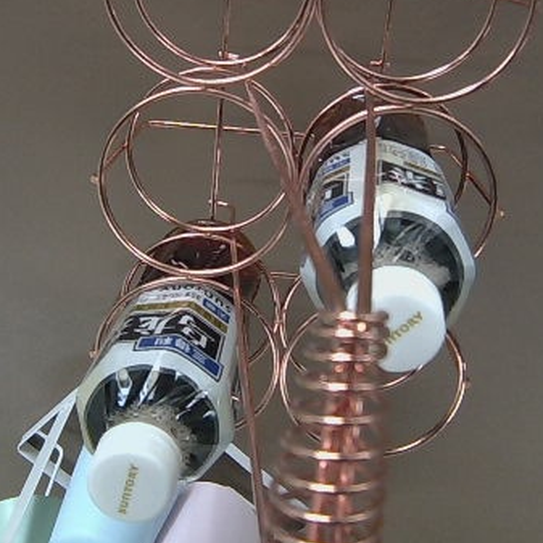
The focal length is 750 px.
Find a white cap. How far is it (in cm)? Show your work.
Position in the image: (406, 295)
Edges: (389, 319), (443, 312)
Apparent size = sqrt((443 - 389)^2 + (319 - 312)^2) = 54 px
Real size ≈ 1.9 cm
Distance = focal length * real size / apparent size = 750 * 1.9 / 54 = 26.4 cm
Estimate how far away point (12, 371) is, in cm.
61.4
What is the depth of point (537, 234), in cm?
54.4
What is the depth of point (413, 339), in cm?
25.6
